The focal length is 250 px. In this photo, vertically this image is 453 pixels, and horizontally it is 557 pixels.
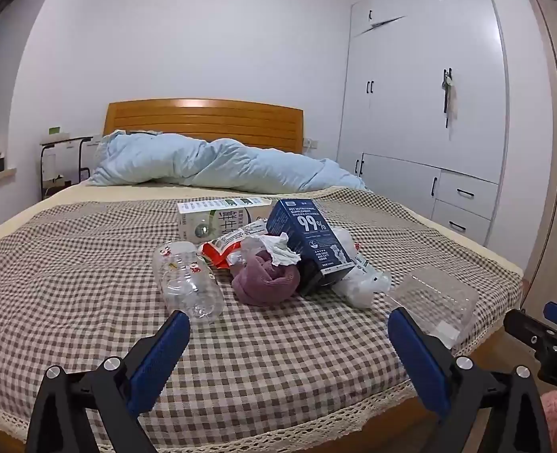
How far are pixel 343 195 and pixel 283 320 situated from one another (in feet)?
2.829

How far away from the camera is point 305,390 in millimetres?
179

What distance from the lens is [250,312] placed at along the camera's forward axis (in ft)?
0.886

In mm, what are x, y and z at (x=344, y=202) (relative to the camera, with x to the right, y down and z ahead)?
(281, -103, 1024)

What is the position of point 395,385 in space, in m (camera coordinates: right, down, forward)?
(0.129, 0.176, 0.208)

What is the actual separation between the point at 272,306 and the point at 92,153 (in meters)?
1.860

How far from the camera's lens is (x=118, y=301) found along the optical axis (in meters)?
0.236

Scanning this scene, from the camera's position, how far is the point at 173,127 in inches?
72.14

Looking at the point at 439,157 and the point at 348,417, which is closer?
the point at 348,417

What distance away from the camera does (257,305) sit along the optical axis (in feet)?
0.920

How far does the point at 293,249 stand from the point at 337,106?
2403 millimetres

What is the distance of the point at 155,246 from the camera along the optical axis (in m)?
0.403

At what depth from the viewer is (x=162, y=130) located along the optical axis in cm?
180.2

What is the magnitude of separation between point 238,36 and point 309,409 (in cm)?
255.8

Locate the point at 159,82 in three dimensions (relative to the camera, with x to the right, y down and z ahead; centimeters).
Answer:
(-105.6, -126.9, 169.9)

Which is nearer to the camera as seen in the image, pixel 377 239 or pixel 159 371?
pixel 159 371

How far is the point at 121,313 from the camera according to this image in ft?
0.723

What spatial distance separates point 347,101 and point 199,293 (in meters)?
2.544

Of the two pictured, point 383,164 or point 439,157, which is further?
point 383,164

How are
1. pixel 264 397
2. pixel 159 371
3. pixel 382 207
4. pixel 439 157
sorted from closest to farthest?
1. pixel 159 371
2. pixel 264 397
3. pixel 382 207
4. pixel 439 157

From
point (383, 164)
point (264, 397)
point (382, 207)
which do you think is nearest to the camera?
point (264, 397)

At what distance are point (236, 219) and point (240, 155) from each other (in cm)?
61.6

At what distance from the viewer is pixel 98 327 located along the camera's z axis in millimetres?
189
